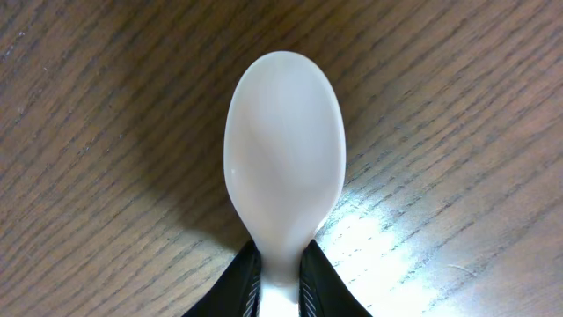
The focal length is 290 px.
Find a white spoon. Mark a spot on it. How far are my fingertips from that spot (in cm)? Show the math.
Where the fingertips would meet: at (278, 262), depth ≈ 9.5 cm
White spoon: at (284, 131), depth ≈ 7.6 cm
Forward = object depth − fingertip depth = 7.6 − 9.5 = -1.9 cm
Right of the fingertips ≈ 0.2 cm
Down from the fingertips ≈ -4.2 cm
Straight-line distance = √(forward² + right² + down²) = √((-1.9)² + 0.2² + (-4.2)²) = 4.6 cm
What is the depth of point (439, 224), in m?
0.090
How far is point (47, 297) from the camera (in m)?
0.105
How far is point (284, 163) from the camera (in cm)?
7.9
